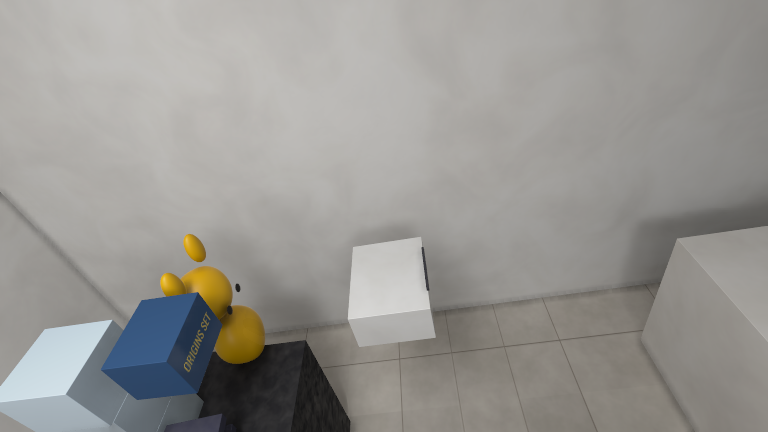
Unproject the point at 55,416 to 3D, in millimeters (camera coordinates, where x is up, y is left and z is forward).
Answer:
(-523, 857, 1028)

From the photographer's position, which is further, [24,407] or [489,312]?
[489,312]

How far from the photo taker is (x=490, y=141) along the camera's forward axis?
1747 millimetres

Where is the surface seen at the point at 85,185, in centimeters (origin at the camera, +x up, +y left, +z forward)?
(14.5, 141.6, 186.9)

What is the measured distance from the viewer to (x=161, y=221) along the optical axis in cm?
201.2

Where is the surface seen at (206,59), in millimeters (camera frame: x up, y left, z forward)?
(601, 681, 1513)

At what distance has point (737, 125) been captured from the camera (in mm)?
1712

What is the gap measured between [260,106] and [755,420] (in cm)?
216.5

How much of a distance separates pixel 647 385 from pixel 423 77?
5.958ft

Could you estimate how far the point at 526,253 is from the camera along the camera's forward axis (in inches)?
86.00

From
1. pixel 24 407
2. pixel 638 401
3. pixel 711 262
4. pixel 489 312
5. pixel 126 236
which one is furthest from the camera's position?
pixel 489 312

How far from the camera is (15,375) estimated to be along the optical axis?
1.036 meters

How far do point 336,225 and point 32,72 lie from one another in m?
1.375

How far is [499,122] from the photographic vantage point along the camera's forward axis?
66.56 inches

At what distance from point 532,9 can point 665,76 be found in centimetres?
63.9

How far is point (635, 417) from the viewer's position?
5.995 feet

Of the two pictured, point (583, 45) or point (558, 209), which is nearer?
point (583, 45)

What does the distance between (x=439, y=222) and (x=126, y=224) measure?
5.276 feet

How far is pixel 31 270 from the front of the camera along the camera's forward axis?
1.974 m

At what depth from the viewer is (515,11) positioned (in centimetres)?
142.0

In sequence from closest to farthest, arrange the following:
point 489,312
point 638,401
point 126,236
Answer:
point 638,401
point 126,236
point 489,312

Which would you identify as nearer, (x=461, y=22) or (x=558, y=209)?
(x=461, y=22)

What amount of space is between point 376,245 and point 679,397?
1.572 m
